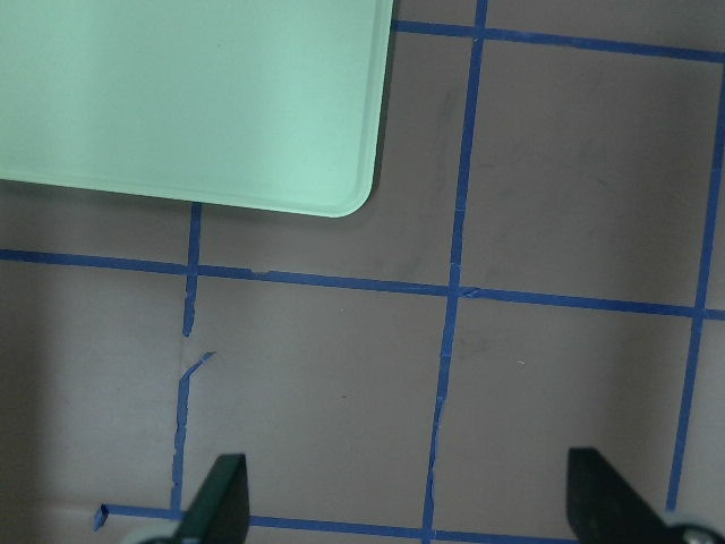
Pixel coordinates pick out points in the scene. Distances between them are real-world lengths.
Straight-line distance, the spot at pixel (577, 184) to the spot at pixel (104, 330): 459 mm.
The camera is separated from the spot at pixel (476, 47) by 480 mm.
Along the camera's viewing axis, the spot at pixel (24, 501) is 493 mm out.
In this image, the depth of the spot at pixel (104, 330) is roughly 487 mm.
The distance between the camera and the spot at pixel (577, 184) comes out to 488 mm.
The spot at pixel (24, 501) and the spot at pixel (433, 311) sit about 425 mm from each other.
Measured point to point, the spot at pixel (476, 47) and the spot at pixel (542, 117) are 88 mm apart.
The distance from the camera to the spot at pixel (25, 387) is 488 mm.
